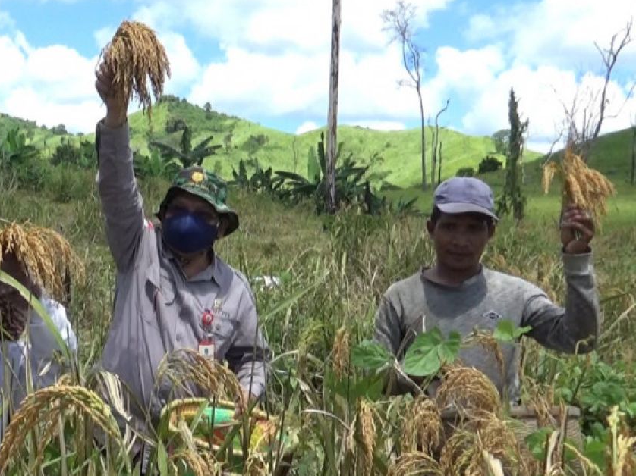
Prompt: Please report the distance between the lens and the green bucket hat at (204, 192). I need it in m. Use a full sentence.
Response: By my estimate, the green bucket hat at (204, 192) is 4.25m from the camera.

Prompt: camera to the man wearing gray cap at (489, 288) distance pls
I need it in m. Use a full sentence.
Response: In camera coordinates, the man wearing gray cap at (489, 288) has a depth of 4.15m.

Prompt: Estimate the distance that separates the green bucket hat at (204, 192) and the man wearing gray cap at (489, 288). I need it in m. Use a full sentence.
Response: Measured in 3D, the distance from the green bucket hat at (204, 192) to the man wearing gray cap at (489, 288) is 0.89m.

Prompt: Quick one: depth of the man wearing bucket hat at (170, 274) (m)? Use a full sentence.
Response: Along the camera's viewing axis, the man wearing bucket hat at (170, 274) is 4.23m out.

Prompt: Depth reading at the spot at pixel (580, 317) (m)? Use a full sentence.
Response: The spot at pixel (580, 317) has a depth from the camera of 3.91m.

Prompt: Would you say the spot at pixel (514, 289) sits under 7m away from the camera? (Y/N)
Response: Y

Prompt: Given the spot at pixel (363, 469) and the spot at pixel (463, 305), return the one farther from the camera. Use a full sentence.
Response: Of the spot at pixel (363, 469) and the spot at pixel (463, 305), the more distant from the viewpoint is the spot at pixel (463, 305).

